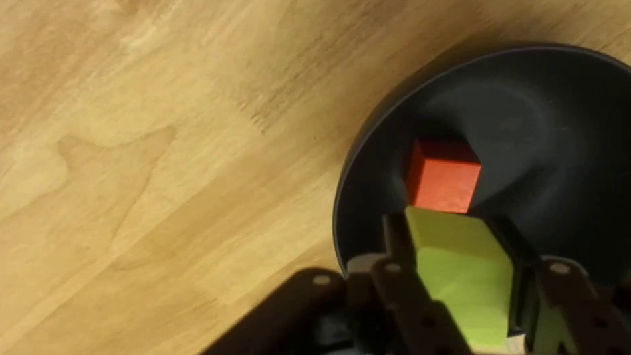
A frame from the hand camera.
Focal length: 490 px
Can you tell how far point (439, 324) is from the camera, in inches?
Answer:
3.7 in
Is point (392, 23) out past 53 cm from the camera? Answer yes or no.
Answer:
no
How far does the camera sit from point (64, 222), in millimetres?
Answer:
306 mm
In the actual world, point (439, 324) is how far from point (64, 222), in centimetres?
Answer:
27.4 cm
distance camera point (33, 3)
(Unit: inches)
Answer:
9.7 in
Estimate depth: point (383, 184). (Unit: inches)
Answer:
11.3 in
